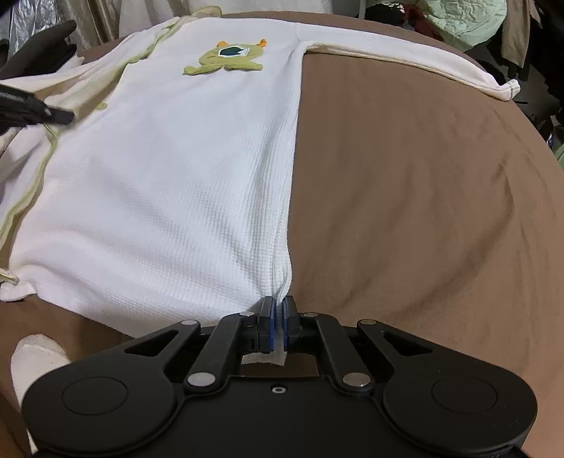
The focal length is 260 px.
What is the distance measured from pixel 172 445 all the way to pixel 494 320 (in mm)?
209

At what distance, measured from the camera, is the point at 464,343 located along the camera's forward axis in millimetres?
134

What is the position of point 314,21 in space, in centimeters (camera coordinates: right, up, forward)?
(8.5, 48.4, 41.2)

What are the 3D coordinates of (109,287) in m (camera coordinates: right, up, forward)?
(-0.096, -0.025, 0.129)

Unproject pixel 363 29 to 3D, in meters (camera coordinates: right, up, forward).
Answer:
(0.183, 0.450, 0.386)

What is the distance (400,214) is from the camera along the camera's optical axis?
17.0 cm

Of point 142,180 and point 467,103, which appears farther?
point 467,103

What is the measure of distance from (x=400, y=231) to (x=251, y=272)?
0.10 m

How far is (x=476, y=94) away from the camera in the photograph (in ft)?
0.87

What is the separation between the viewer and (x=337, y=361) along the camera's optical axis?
6.4cm

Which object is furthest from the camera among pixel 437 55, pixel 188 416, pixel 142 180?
pixel 437 55

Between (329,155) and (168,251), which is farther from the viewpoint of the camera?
(329,155)

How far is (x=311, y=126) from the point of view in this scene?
0.683 ft

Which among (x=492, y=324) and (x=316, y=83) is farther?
(x=316, y=83)

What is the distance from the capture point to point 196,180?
0.16 metres

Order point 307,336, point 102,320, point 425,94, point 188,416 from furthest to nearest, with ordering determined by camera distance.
point 425,94 > point 102,320 > point 307,336 > point 188,416

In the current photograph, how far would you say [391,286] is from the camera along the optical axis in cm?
15.2

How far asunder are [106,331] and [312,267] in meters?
0.14

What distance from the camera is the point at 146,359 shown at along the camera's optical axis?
61 mm

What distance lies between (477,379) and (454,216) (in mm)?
160

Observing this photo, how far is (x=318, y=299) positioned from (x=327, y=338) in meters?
0.07

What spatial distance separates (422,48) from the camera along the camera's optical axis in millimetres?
329

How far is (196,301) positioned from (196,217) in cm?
5.0
